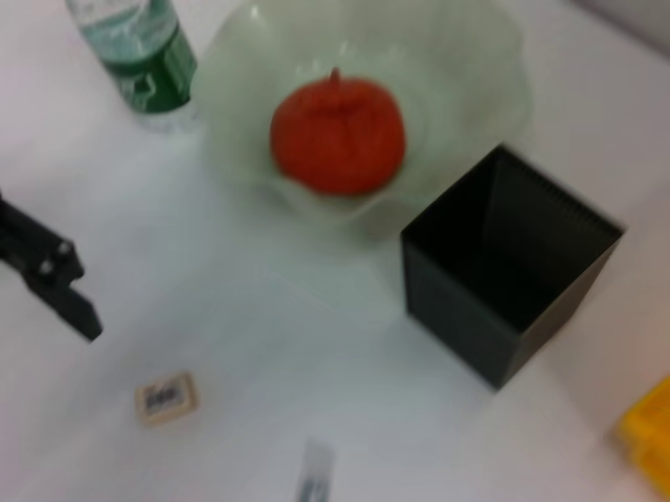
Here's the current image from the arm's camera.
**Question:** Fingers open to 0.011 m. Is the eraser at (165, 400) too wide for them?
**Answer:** Yep

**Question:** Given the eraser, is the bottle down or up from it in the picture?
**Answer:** Up

